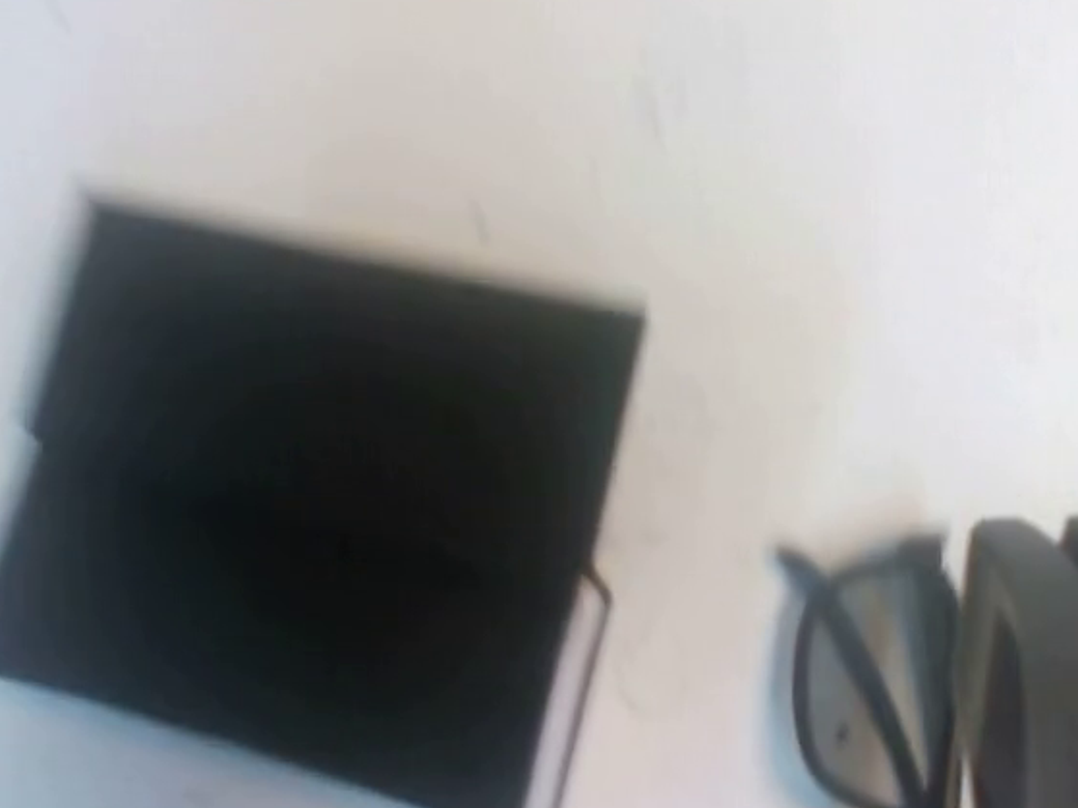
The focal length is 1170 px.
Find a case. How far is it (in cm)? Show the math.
Position in the image: (327, 511)
Endpoints: (247, 745), (368, 261)
Span in the image = sqrt((368 - 247)^2 + (745 - 261)^2) = 499 px
Real span: about 13.3 cm
Distance = focal length * real span / span in the image = 1170 * 13.3 / 499 = 31.2 cm
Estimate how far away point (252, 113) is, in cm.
39.6
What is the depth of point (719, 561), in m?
0.325
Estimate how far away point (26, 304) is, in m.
0.390
